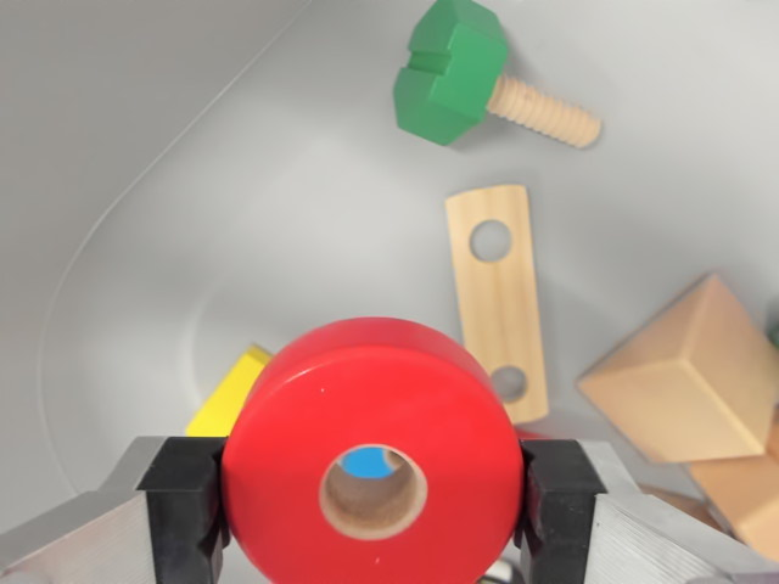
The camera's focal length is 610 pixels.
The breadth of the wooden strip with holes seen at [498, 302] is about 25mm.
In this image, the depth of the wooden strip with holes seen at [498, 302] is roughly 201mm.
